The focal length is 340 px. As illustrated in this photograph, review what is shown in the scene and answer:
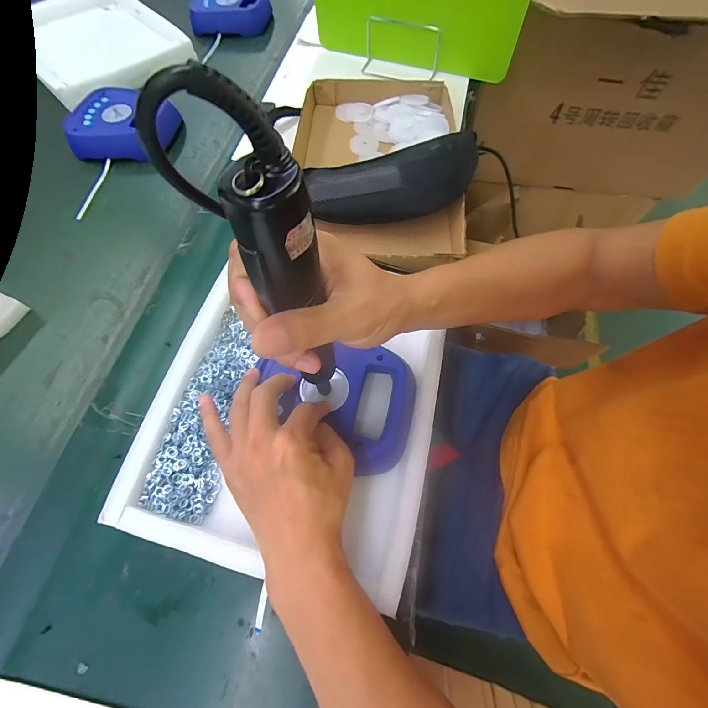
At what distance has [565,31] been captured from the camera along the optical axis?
68.5 centimetres

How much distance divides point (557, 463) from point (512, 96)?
2.848ft

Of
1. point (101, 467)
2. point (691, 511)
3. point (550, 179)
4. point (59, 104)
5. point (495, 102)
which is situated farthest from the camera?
point (550, 179)

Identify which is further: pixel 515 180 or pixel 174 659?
pixel 515 180

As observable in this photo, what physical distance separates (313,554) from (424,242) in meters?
0.434

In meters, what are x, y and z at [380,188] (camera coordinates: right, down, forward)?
(0.040, -0.246, 0.508)

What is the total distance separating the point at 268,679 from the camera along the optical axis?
1.020 feet

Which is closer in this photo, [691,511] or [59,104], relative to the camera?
[691,511]

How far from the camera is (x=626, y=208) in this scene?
3.369 feet

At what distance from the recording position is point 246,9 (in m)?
0.772

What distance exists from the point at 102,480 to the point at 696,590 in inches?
21.14

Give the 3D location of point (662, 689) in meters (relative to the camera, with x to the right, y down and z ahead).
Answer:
(0.211, 0.229, 0.233)

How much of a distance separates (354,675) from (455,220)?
51.6 cm

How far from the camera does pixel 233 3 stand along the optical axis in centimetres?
78.4

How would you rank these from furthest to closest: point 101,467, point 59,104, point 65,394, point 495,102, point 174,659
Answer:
point 495,102 → point 59,104 → point 65,394 → point 101,467 → point 174,659

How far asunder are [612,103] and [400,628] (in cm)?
114.4

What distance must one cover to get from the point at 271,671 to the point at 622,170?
4.294ft

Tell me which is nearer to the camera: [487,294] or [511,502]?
[487,294]

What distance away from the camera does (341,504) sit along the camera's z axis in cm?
27.4

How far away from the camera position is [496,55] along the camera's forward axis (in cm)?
66.6

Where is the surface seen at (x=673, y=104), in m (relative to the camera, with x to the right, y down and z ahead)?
(0.747, -0.585, 0.800)

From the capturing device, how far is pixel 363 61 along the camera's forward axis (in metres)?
0.725

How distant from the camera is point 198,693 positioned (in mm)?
296
